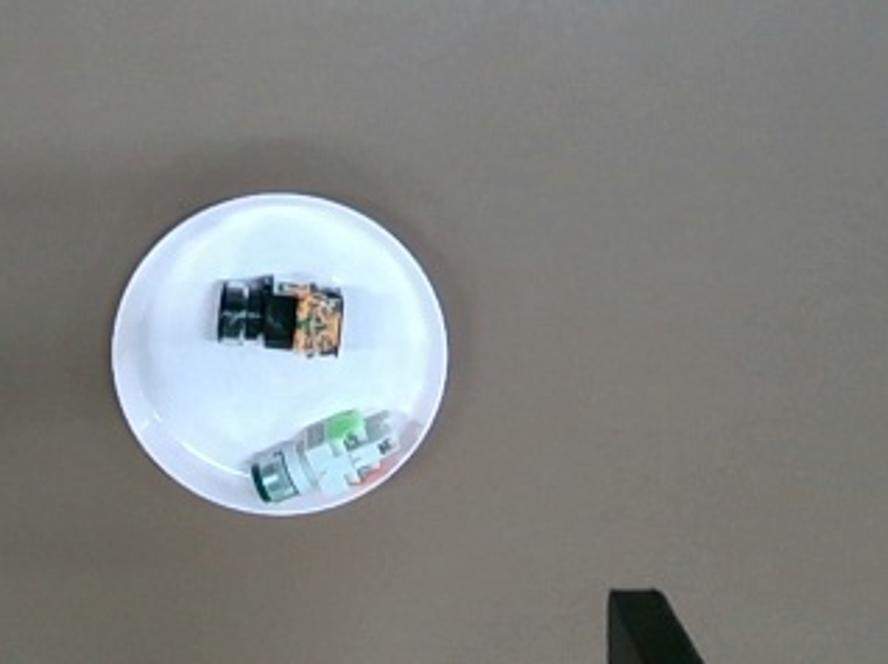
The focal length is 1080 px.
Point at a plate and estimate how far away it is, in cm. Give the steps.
Position in the image: (208, 405)
Opposite edges: (113, 354), (445, 354)
Size in pixels = 445 - 113 = 332 px
Physical size ≈ 18.4 cm
Depth = focal length × physical size / size in pixels = 1080 × 18.4 / 332 = 59.9 cm
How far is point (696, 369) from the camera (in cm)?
62.3
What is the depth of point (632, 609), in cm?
14.1
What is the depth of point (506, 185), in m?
0.60
